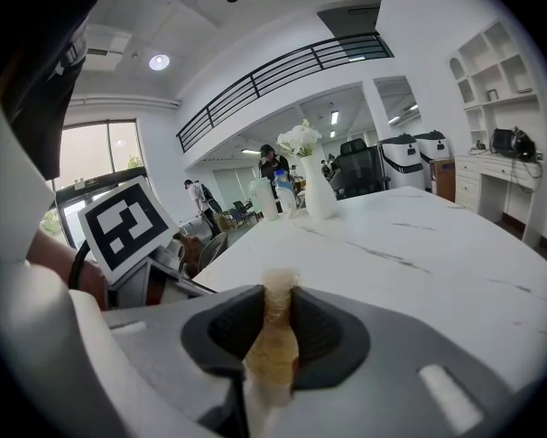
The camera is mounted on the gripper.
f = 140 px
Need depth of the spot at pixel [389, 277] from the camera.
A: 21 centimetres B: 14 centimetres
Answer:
B
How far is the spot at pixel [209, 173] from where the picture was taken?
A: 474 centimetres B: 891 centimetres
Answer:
A
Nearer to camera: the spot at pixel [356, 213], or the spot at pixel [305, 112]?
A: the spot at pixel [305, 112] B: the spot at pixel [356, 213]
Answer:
B
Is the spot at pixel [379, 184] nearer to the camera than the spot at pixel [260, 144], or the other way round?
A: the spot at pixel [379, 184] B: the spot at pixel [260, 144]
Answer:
A
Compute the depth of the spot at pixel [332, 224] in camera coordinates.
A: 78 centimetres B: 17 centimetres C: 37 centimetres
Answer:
C
